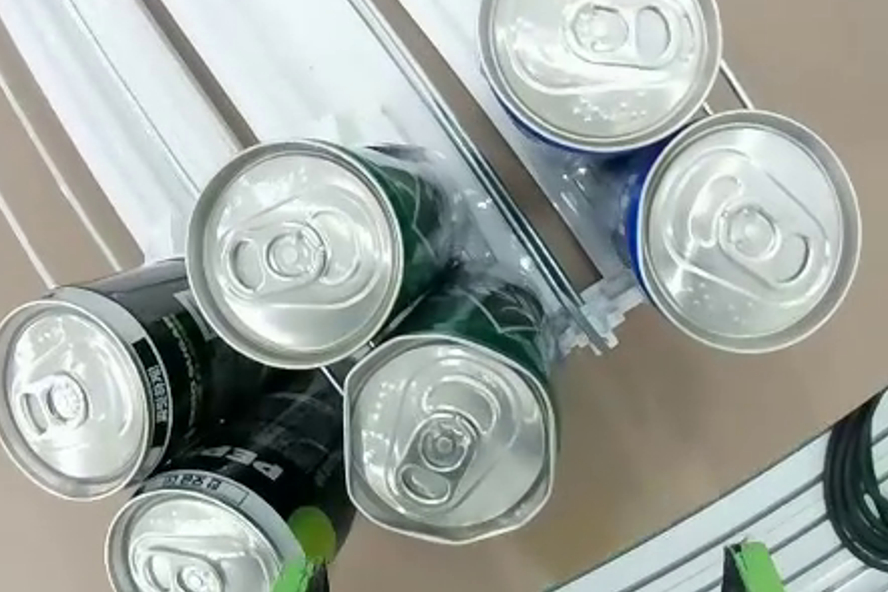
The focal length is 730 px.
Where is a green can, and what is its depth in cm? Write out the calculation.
Location: (318, 237)
Edges: (322, 143), (322, 364)
Span in the image = 364 - 143 = 221 px
Actual span ≈ 4.8 cm
Depth = focal length * actual span / span in the image = 730 * 4.8 / 221 = 15.9 cm
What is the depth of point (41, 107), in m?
0.31
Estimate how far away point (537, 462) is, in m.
0.16
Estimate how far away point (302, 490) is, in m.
0.19
